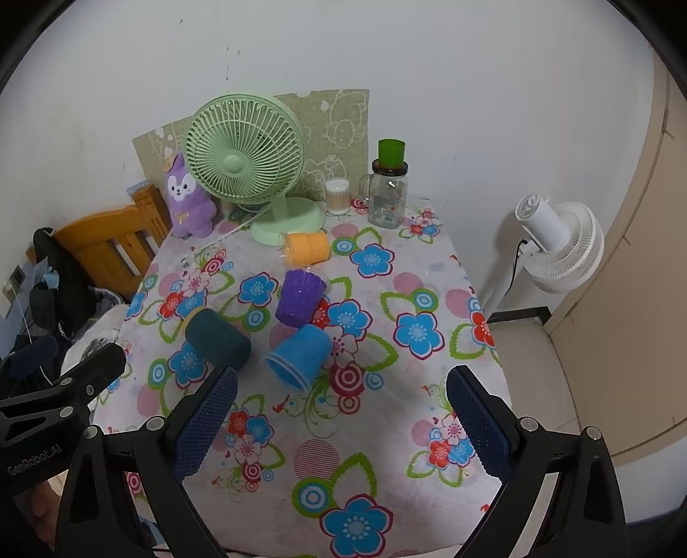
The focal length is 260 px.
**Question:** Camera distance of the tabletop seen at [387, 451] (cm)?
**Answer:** 28.7

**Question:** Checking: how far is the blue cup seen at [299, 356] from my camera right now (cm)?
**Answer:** 31.1

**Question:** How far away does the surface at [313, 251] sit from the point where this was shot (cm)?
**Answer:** 46.1

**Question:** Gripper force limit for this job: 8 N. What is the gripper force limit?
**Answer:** The gripper force limit is 8 N.

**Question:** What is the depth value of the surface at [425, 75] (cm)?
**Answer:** 41.1

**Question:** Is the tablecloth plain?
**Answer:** No, it has a floral pattern.

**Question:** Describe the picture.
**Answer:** A robot gripper is open above a table with a floral cover, which holds several colourful cups, a green fan, a purple plush toy and a glass jar, with a white fan standing to the right.

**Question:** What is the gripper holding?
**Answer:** The gripper is open and isn't holding anything.

